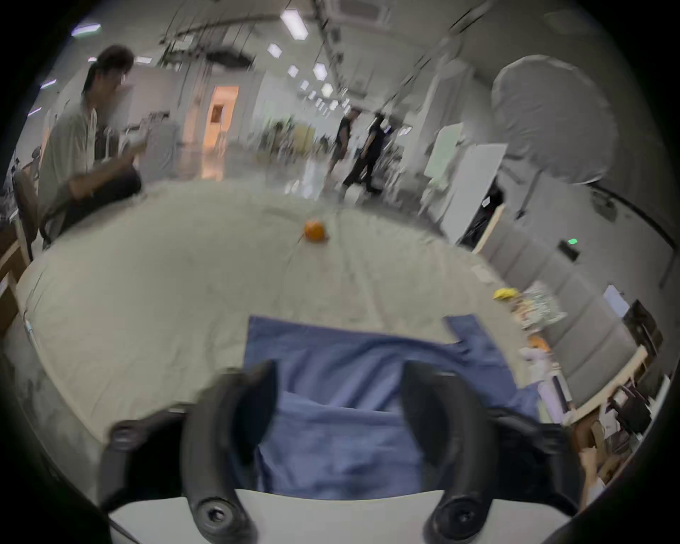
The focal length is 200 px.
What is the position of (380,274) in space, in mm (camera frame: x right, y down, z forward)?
(117, 5, 585)

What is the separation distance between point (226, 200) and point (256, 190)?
0.216 metres

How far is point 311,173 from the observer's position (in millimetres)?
4216

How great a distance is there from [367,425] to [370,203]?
3.527 metres

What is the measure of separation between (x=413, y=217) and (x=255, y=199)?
3548 mm

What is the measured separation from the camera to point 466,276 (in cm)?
83.7

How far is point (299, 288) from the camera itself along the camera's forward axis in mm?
431

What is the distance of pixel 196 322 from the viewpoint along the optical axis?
0.275 metres

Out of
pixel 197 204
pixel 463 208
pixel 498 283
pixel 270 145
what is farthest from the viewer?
pixel 270 145

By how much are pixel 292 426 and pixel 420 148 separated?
6396mm

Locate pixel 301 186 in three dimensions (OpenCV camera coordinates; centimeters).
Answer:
(-62.7, -138.8, 300.9)

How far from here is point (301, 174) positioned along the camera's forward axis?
3.789 m

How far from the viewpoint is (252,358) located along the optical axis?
26.6cm

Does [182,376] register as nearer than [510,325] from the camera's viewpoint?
Yes

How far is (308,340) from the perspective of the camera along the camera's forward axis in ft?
1.077

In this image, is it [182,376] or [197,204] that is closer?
[182,376]

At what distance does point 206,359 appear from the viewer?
236 mm

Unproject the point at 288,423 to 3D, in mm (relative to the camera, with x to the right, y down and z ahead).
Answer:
(-67, 195, 210)

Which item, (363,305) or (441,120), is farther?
(441,120)

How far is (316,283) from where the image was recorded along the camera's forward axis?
18.08 inches

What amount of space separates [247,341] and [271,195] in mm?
732

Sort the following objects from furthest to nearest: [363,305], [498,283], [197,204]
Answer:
[498,283] > [197,204] > [363,305]

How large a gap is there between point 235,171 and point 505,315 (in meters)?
3.691
